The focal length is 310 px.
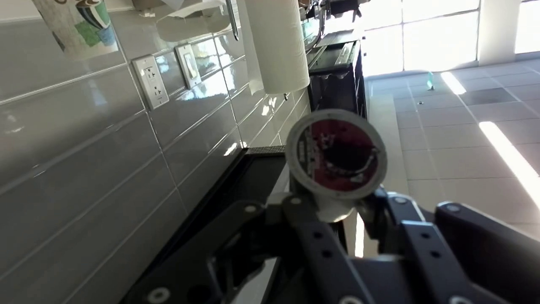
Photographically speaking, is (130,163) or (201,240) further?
(130,163)

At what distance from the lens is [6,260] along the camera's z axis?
441 mm

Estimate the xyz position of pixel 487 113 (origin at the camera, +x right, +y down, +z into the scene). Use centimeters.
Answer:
(212.3, -38.8, 305.8)

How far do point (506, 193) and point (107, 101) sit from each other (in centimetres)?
254.9

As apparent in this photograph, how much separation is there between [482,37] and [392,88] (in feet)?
3.83

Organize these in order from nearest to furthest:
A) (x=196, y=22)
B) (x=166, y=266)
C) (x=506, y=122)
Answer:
(x=166, y=266) < (x=196, y=22) < (x=506, y=122)

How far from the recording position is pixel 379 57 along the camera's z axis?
413.6cm

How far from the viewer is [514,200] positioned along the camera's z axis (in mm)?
2115

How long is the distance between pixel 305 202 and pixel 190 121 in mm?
784

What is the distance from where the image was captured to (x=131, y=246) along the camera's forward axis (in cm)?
66.4

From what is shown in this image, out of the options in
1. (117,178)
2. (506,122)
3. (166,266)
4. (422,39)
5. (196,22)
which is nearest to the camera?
(166,266)

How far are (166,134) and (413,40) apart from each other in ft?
13.07

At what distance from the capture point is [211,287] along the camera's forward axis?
0.278 feet

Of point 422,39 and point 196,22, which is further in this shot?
point 422,39

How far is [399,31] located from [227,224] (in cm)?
437.5

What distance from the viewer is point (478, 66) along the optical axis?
3.94 m

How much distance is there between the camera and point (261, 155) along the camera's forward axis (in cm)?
111.6

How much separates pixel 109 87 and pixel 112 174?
0.17m

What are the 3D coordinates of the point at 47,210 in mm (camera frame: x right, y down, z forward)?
(-358, 92, 494)

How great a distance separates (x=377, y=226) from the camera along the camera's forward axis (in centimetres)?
11.8

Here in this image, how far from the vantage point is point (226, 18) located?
825 millimetres

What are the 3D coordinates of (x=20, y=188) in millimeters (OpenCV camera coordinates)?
(-371, 52, 456)

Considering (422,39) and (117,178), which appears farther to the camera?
(422,39)
